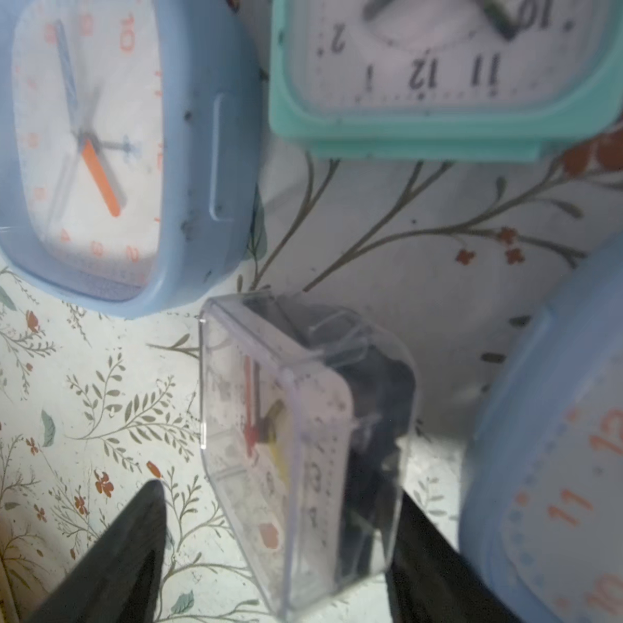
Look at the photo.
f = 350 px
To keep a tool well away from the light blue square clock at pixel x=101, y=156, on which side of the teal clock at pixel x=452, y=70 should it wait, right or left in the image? right
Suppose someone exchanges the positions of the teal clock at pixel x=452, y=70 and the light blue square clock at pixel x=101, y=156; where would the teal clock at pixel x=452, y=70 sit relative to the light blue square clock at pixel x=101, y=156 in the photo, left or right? left
